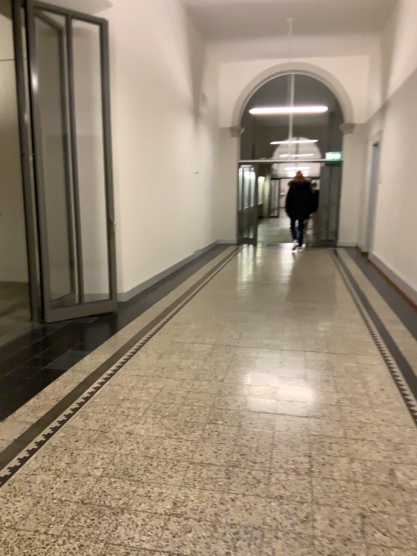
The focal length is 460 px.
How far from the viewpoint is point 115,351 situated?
3928 mm

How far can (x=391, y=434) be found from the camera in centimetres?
262

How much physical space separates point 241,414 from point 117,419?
2.47ft

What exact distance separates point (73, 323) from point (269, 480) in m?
3.08

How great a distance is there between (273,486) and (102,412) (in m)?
1.20

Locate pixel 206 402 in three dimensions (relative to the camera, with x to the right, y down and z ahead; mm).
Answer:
(-8, 851, 3027)

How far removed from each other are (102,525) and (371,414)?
1733mm

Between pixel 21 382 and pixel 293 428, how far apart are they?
192cm

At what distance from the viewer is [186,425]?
272 cm

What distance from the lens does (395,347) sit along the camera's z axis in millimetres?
4059

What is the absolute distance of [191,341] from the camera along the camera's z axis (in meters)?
4.24

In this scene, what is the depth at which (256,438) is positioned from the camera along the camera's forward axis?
8.45 feet

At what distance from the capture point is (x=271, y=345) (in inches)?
162

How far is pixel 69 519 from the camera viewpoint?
1.94 metres

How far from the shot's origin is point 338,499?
6.79ft

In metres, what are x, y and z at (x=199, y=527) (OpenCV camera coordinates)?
(-0.03, 1.04, 1.89)

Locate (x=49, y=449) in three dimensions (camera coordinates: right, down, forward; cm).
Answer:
(-84, 94, 245)

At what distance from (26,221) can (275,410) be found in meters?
3.14
